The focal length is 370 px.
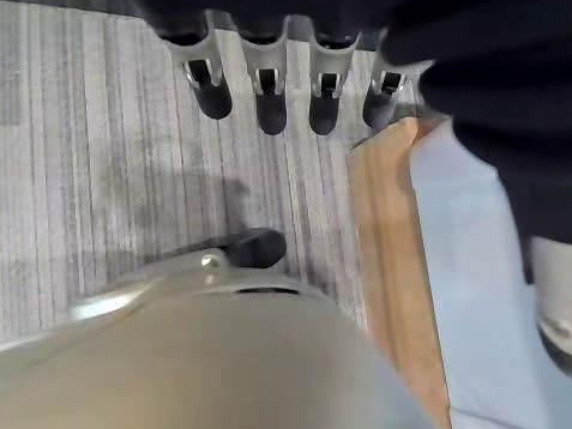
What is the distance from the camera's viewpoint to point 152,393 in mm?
115

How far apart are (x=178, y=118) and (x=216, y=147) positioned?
7.5 cm

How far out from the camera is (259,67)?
0.155 metres

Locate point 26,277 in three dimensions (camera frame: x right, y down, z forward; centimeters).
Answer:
(-34.6, 8.5, 52.1)

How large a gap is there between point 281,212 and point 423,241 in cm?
24.4

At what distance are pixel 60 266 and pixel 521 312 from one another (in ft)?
1.886

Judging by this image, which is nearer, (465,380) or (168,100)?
(465,380)

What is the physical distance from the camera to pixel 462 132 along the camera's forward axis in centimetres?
7.3

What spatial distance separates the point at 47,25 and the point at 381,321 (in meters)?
0.690

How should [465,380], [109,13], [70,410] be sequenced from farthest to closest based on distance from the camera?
[109,13], [465,380], [70,410]

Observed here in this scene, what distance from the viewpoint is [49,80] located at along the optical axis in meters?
0.564

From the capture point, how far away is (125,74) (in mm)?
597

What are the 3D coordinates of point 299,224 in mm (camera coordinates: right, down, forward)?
(24, 18, 650)

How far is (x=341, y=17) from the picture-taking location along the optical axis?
2.58 inches

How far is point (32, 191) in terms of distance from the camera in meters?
0.536

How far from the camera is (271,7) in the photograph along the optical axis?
71 mm

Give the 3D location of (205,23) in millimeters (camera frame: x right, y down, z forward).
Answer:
(-24, -58, 116)

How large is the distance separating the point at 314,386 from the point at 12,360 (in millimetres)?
165

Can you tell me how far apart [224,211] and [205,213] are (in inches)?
1.20

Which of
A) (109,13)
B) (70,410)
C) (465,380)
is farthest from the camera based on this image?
(109,13)

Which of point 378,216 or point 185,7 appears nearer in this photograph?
point 185,7

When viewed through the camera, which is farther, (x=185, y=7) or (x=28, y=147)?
(x=28, y=147)

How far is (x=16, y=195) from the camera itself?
530 millimetres
